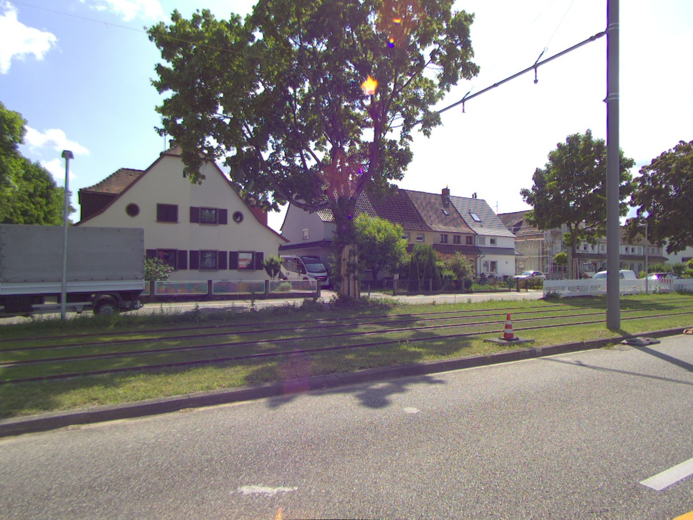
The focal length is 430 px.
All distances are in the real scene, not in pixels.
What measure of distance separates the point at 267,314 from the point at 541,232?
152 ft

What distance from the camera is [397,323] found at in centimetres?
1218

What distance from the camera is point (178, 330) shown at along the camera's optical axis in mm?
10583

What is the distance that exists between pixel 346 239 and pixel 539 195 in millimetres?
14709

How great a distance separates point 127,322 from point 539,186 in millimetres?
24032

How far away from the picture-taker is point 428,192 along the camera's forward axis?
49908 millimetres

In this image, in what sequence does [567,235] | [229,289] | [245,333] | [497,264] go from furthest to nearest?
[497,264], [567,235], [229,289], [245,333]

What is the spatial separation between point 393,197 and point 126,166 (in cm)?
2612

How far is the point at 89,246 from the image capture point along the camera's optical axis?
12.7 meters

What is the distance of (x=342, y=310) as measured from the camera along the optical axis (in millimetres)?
15139

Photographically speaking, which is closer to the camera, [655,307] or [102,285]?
[102,285]

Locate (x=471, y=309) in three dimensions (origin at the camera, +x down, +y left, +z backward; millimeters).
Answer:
(1790, -4703, -16228)

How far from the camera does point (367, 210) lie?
137ft

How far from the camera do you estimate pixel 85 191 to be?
25.8 meters

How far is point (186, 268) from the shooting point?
27.4 meters

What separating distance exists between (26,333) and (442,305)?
13808 millimetres

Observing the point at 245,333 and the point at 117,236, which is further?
the point at 117,236

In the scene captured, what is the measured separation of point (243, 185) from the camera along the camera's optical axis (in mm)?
17710

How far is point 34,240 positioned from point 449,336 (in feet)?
38.3

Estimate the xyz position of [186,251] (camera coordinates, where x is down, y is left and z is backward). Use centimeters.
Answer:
(-53, 1037, -2740)

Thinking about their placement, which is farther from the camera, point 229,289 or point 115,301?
point 229,289

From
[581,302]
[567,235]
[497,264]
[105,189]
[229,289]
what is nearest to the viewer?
[581,302]

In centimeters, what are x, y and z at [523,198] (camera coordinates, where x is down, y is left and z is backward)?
(-376, -1130, -2754)
